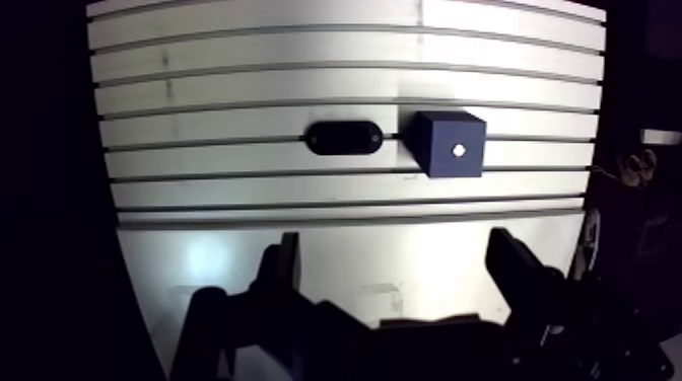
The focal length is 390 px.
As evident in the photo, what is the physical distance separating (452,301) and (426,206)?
0.193m

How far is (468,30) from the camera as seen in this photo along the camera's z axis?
482 mm

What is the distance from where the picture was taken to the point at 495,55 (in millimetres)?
491

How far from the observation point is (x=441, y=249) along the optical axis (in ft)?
1.964

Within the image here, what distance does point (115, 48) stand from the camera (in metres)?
0.469

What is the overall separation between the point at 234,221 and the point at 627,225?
2220mm

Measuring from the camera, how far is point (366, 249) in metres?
0.590

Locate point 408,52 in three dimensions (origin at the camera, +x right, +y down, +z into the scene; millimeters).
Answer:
(110, -190, 488)

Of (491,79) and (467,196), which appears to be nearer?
(491,79)

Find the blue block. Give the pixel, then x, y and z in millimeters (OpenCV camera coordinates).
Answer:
(448, 144), at (152, -62, 467)

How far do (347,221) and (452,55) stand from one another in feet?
0.931

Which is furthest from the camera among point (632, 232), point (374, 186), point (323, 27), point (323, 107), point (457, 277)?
point (632, 232)

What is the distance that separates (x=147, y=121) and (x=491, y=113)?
1.627 ft

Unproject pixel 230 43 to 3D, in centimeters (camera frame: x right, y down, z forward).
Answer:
(-12.5, -19.9, 47.4)

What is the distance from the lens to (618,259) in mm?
1831

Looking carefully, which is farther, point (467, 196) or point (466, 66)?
point (467, 196)

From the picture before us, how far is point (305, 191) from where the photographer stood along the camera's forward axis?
559 mm

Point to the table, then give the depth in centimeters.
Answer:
(336, 253), 59.0 centimeters

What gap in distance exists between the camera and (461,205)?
0.579 m
